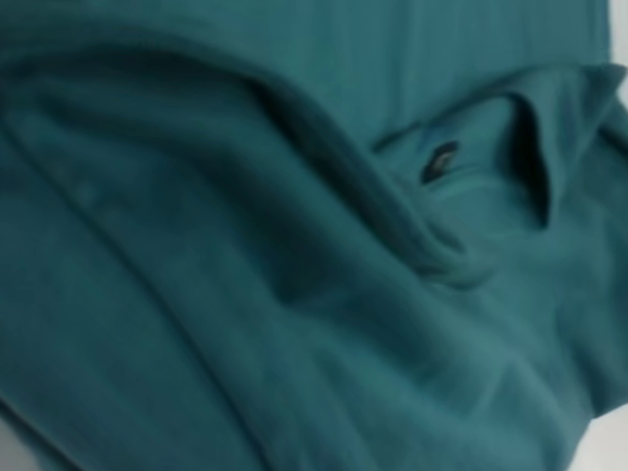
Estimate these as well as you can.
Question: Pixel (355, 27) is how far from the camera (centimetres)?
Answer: about 31.4 centimetres

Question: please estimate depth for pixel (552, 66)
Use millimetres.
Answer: about 474 millimetres

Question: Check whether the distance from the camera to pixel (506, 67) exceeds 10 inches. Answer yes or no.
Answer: yes

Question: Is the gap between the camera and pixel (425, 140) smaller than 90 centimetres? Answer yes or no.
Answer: yes

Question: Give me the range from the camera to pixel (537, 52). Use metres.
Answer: about 0.477 metres

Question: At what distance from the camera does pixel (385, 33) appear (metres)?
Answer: about 0.333 metres

